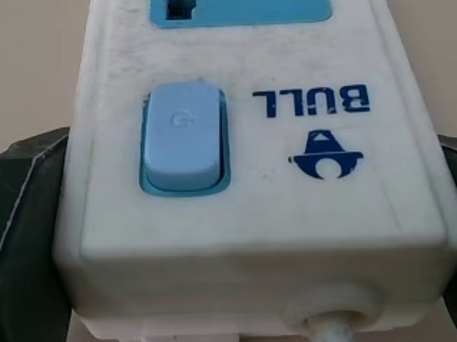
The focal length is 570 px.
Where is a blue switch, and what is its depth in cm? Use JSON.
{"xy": [185, 122], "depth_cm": 8.0}
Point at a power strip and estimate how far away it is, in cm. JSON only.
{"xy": [258, 186], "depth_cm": 7.6}
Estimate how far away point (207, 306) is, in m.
0.078
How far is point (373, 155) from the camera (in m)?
0.078
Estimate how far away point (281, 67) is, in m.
0.089
